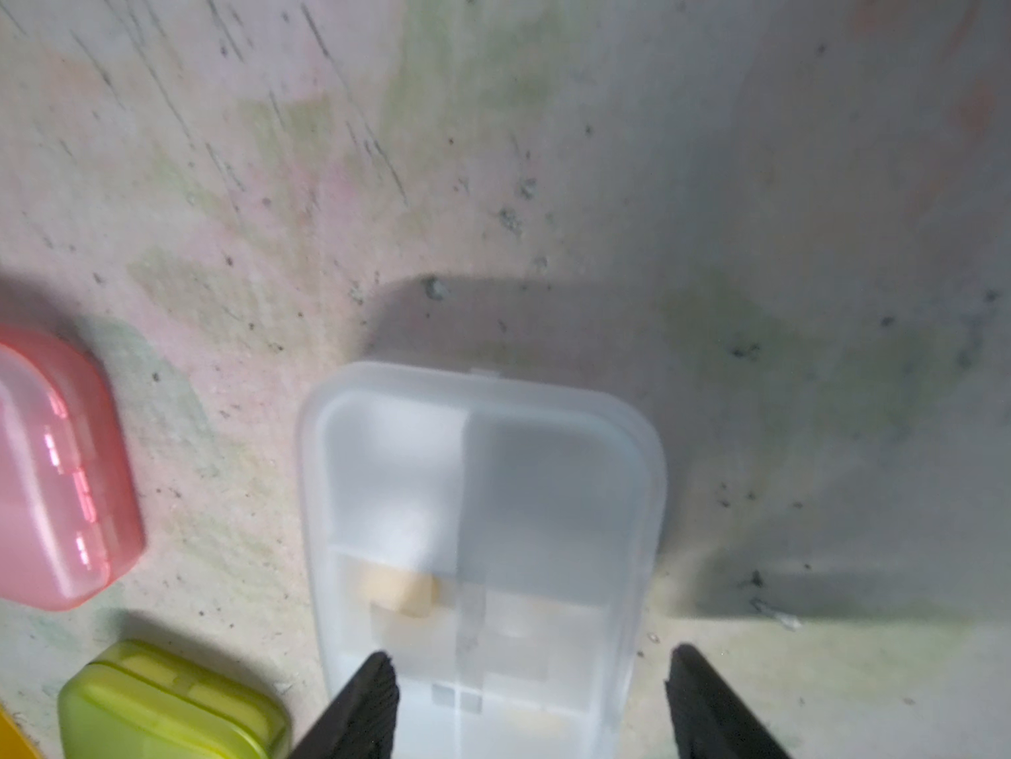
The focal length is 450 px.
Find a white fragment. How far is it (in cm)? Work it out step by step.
Pixel: (788, 619)
Endpoints: (750, 601), (800, 627)
Apparent size = sqrt((800 - 750)^2 + (627 - 601)^2) = 56 px
Physical size ≈ 1.2 cm
Depth = focal length * physical size / apparent size = 450 * 1.2 / 56 = 9.6 cm
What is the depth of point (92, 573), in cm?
12.1
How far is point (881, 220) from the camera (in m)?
0.073
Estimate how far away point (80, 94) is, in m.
0.092
